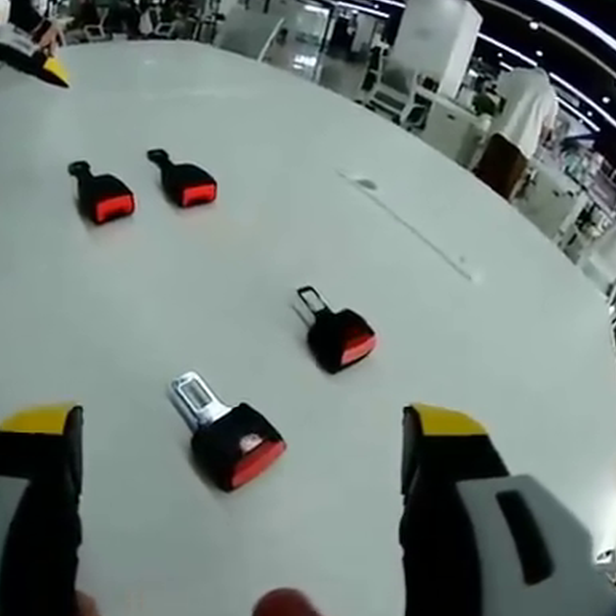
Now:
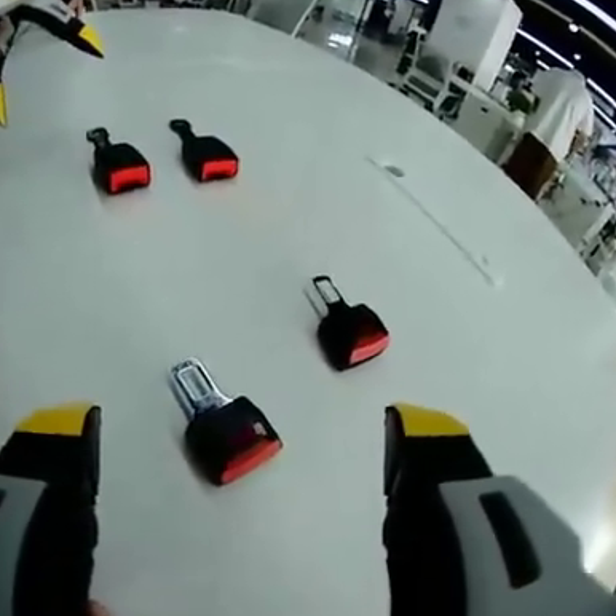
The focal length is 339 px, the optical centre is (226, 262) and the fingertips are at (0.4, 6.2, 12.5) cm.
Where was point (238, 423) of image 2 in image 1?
[241, 429]
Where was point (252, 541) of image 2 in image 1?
[266, 542]
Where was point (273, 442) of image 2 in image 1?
[277, 444]
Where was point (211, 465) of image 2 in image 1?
[218, 471]
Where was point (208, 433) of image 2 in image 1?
[213, 441]
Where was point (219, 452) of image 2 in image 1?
[226, 458]
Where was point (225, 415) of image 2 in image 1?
[228, 423]
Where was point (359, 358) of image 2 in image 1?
[350, 359]
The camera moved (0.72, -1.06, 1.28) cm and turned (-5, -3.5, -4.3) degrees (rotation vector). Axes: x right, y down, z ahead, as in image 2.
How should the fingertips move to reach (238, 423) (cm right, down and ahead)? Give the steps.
Same point in image 1: (241, 429)
Lens distortion: large, but it mostly cancels out here
Without the rotation = (241, 429) rotated by (5, 3.5, 4.3) degrees = (250, 396)
Disparity in y = 396 − 423 = -27 px
Pixels from centre = 396 − 262 = 134 px
Depth = (focal length × move down − pixels from centre × move ahead) / disparity = (339 × (-1.06) − 134 × 1.28) / (-27) = (-359.34 − 171.52) / (-27) = -530.86 / (-27) = 19.7 cm
Right of the camera ≈ 0.7 cm
Down from the camera ≈ 10.2 cm
Offset = (right, down, depth) − fingertips = (0.7, 10.2, 19.7) − (0.4, 6.2, 12.5) = (0.3, 4.0, 7.2) cm
Is that point where the fingertips would close? no
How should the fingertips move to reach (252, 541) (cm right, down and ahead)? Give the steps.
Same point in image 1: (266, 542)
Lens distortion: large, but it mostly cancels out here
Without the rotation = (266, 542) rotated by (5, 3.5, 4.3) degrees = (265, 500)
Disparity in y = 500 − 541 = -41 px
Pixels from centre = 500 − 262 = 238 px
Depth = (focal length × move down − pixels from centre × move ahead) / disparity = (339 × (-1.06) − 238 × 1.28) / (-41) = (-359.34 − 304.64) / (-41) = -663.98 / (-41) = 16.2 cm
Right of the camera ≈ 1.7 cm
Down from the camera ≈ 17.9 cm
Offset = (right, down, depth) − fingertips = (1.7, 17.9, 16.2) − (0.4, 6.2, 12.5) = (1.3, 11.7, 3.7) cm
Is that point where the fingertips would close? no
